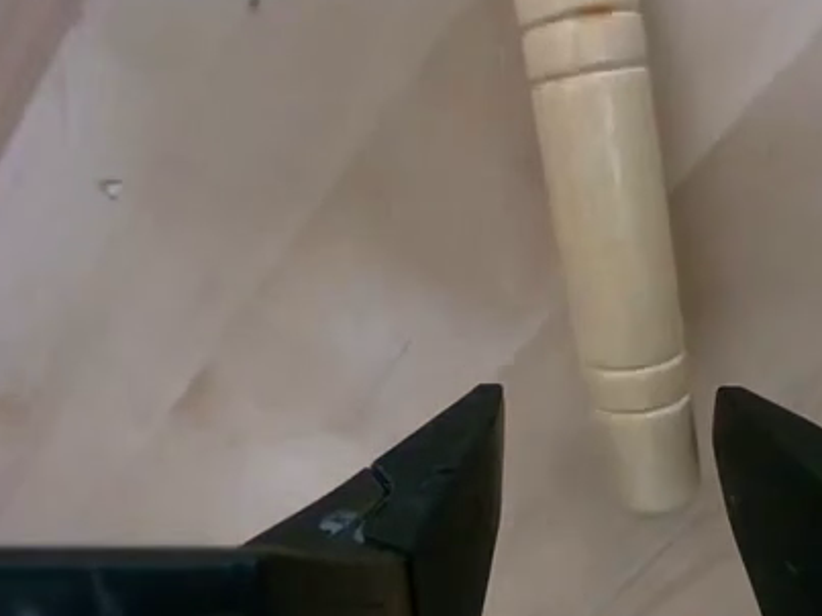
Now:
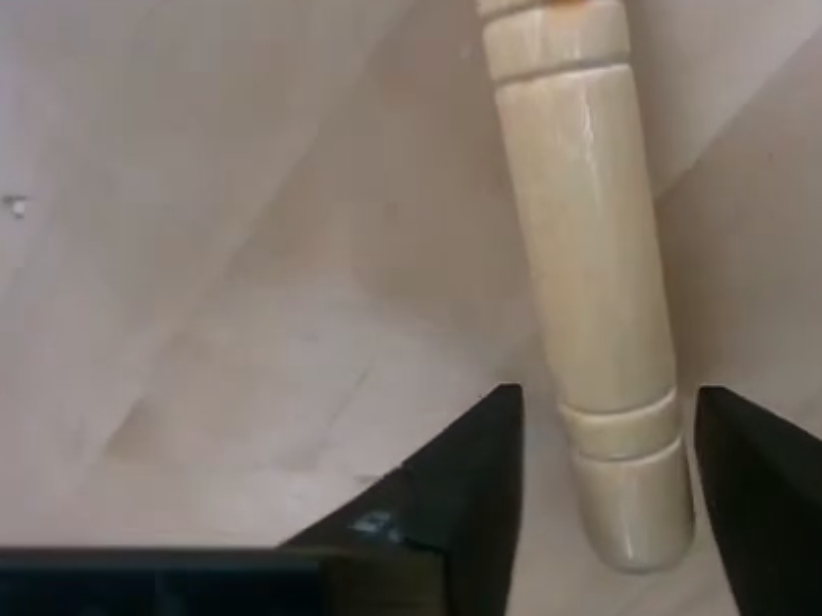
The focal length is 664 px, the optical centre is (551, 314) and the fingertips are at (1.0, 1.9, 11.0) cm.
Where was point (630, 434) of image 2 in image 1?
[644, 389]
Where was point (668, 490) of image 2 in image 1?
[676, 441]
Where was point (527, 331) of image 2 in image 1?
[547, 311]
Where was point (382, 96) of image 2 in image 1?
[428, 98]
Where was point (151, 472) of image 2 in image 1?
[213, 438]
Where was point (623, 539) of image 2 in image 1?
[636, 485]
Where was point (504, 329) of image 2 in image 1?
[526, 309]
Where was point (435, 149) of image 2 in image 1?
[472, 143]
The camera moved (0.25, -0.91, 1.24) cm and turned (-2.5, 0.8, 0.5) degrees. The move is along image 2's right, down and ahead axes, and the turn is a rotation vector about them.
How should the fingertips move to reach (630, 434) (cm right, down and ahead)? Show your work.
Same point in image 1: (644, 389)
Lens distortion: small
Corrected for the turn = (644, 389) rotated by (2.5, -0.8, -0.5) degrees = (635, 359)
Disparity in y = 359 - 434 = -75 px
Pixels from centre = 359 - 314 = 45 px
Depth = (focal length * move down - pixels from centre * move ahead) / disparity = (664 * (-0.91) - 45 * 1.24) / (-75) = (-604.24 - 55.8) / (-75) = -660.04 / (-75) = 8.8 cm
Right of the camera = (x - centre x) * depth / focal length = (630 - 551) * 8.8 / 664 = 1.0 cm
Down from the camera = (y - centre y) * depth / focal length = (434 - 314) * 8.8 / 664 = 1.6 cm
From the fingertips = (right, down, depth) - fingertips = (1.0, 1.6, 8.8) - (1.0, 1.9, 11.0) = (0.0, -0.3, -2.2) cm
Between the fingers? maybe
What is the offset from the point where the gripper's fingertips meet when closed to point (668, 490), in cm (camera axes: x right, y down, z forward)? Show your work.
Same point in image 1: (676, 441)
Lens distortion: small
Corrected for the turn = (676, 441) rotated by (2.5, -0.8, -0.5) degrees = (667, 410)
Disparity in y = 410 - 490 = -80 px
Pixels from centre = 410 - 314 = 96 px
Depth = (focal length * move down - pixels from centre * move ahead) / disparity = (664 * (-0.91) - 96 * 1.24) / (-80) = (-604.24 - 119.04) / (-80) = -723.28 / (-80) = 9.0 cm
Right of the camera = (x - centre x) * depth / focal length = (668 - 551) * 9.0 / 664 = 1.6 cm
Down from the camera = (y - centre y) * depth / focal length = (490 - 314) * 9.0 / 664 = 2.4 cm
From the fingertips = (right, down, depth) - fingertips = (1.6, 2.4, 9.0) - (1.0, 1.9, 11.0) = (0.6, 0.5, -2.0) cm
Between the fingers? yes
